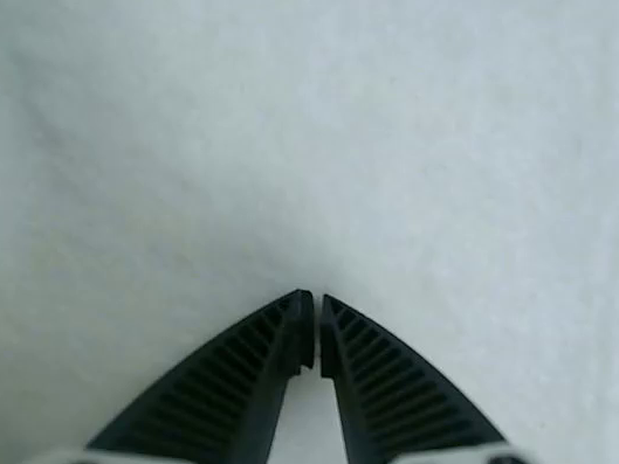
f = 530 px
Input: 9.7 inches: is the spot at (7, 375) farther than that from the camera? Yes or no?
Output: No.
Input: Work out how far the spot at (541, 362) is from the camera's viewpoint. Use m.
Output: Approximately 0.128 meters.
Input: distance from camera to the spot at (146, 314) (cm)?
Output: Approximately 12.8 centimeters.
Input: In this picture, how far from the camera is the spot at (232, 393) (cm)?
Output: Approximately 9.2 centimeters.
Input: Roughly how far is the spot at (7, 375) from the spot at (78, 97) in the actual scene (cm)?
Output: Approximately 6.9 centimeters.
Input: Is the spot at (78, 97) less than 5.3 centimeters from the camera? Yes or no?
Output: No.
